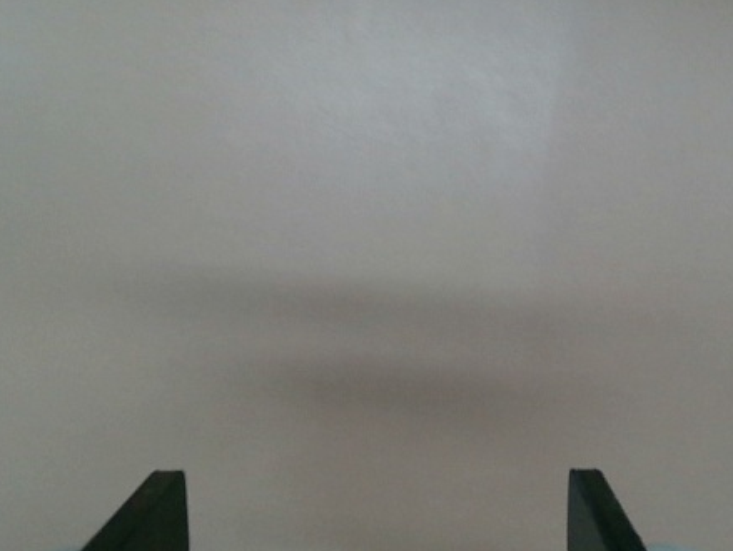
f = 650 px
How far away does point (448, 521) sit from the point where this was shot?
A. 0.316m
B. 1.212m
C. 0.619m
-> C.
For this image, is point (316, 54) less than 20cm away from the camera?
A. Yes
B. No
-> B.
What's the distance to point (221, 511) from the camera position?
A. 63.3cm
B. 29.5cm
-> A.
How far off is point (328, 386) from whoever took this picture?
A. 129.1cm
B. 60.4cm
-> B.
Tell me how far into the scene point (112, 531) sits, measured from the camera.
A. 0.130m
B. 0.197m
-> A.
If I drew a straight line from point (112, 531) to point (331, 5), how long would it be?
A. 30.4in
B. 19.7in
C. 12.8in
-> B.
